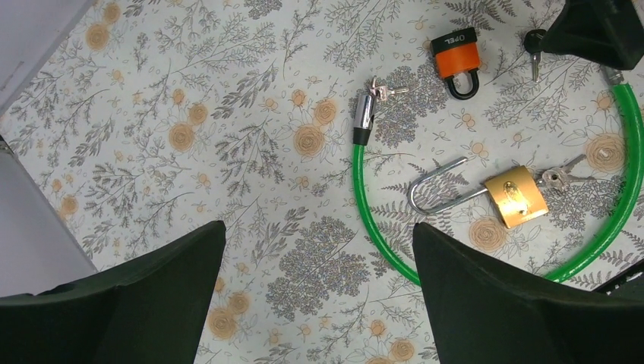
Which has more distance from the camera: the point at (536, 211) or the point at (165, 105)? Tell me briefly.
That's the point at (165, 105).
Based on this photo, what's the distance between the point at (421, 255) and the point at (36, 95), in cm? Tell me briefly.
I get 63.0 centimetres.
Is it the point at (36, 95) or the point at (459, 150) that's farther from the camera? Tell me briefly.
The more distant is the point at (36, 95).
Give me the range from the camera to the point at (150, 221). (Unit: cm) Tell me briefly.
46.6 centimetres or so.
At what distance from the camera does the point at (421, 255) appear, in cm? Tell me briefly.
It's roughly 13.7 centimetres from the lens.
